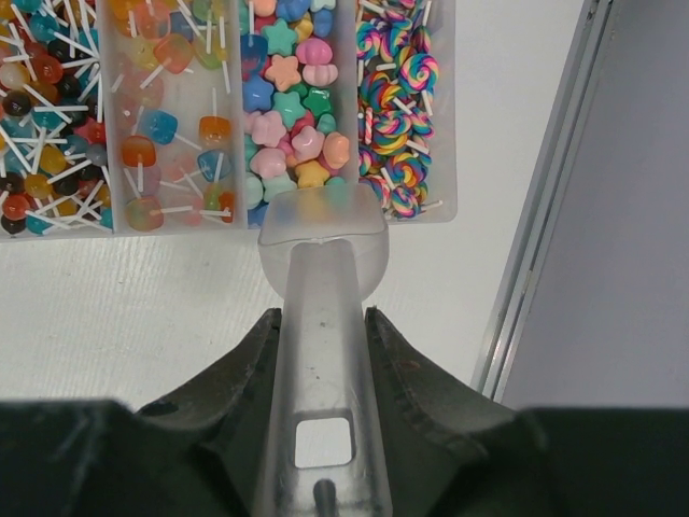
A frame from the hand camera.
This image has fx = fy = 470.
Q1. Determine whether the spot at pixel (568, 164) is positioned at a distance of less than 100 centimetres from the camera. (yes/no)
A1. yes

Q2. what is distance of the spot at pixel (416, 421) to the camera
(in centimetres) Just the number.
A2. 6.4

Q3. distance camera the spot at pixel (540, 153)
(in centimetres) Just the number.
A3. 41.4

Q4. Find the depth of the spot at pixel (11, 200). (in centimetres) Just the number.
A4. 26.2

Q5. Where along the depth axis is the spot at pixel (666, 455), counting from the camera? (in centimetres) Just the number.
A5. 3.2

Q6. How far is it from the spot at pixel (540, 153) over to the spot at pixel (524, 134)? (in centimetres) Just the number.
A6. 2.5

